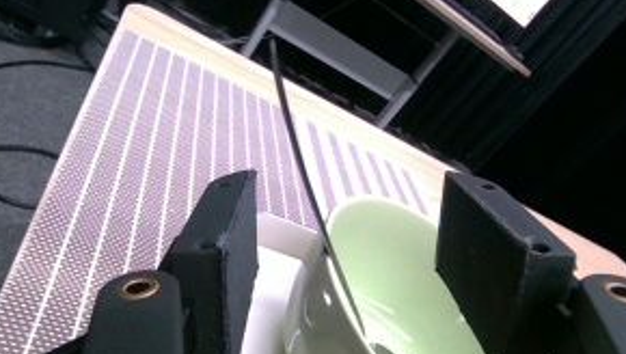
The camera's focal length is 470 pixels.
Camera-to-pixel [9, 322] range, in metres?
0.16 m

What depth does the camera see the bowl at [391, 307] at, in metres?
0.24 m

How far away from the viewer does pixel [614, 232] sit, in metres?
1.58 m

